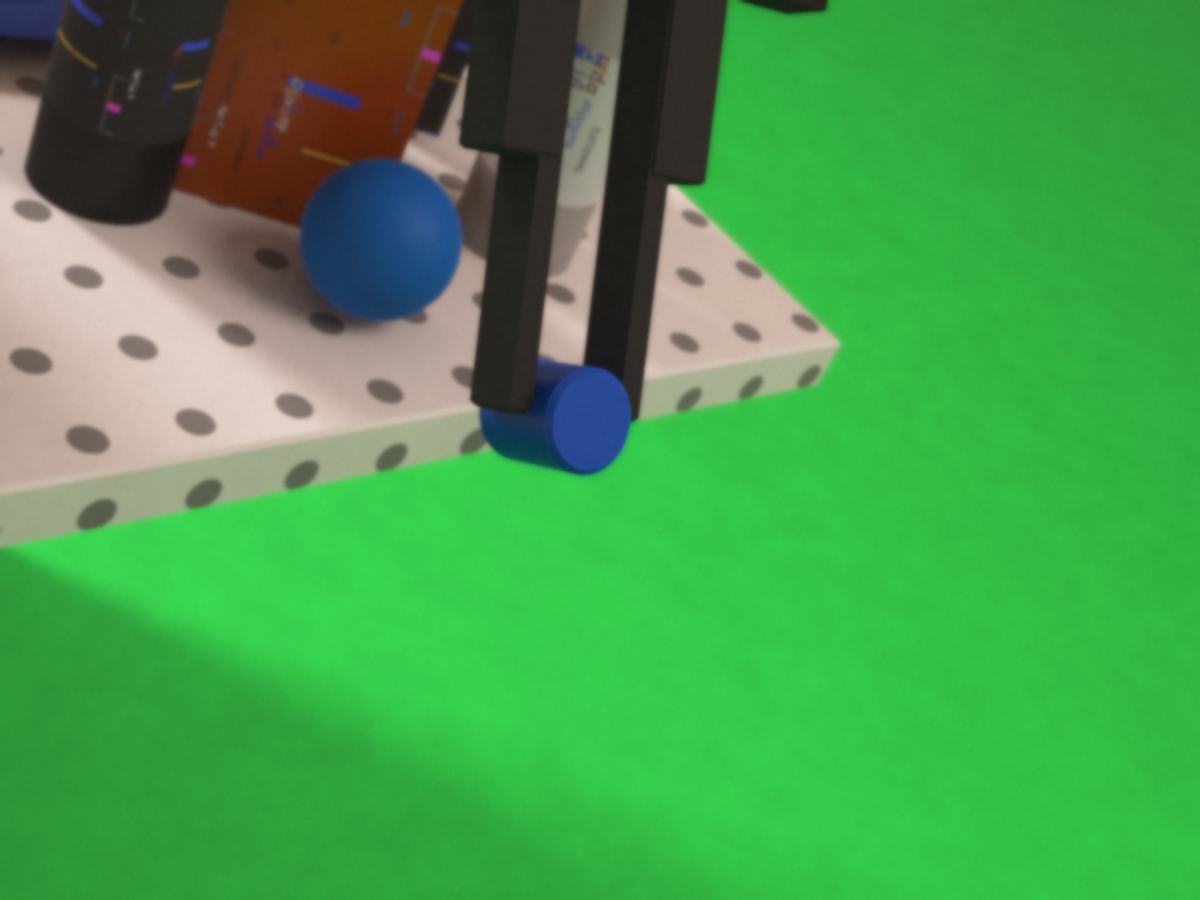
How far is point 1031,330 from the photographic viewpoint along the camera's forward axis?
115.35 inches

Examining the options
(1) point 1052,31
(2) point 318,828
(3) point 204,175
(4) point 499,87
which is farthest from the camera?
(1) point 1052,31

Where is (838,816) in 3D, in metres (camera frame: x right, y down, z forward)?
(0.239, 0.367, 1.879)

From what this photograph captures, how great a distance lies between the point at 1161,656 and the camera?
2.344 meters

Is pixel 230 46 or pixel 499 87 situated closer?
pixel 499 87

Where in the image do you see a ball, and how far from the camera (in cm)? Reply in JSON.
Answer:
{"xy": [380, 240], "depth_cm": 74.0}

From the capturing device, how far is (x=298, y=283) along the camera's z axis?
30.98 inches

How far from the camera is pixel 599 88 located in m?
0.807

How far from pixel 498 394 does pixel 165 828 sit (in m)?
1.206

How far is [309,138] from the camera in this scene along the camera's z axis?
0.793 meters

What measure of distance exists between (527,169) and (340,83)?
1.215ft

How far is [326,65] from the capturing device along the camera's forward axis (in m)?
0.773

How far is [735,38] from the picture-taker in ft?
11.145

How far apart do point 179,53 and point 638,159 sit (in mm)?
335

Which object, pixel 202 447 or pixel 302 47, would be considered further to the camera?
pixel 302 47

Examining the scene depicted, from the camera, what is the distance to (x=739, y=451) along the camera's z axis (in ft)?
7.649

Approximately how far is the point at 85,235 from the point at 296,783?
0.963m

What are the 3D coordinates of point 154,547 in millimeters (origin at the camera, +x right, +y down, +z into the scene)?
(-427, 93, 1797)
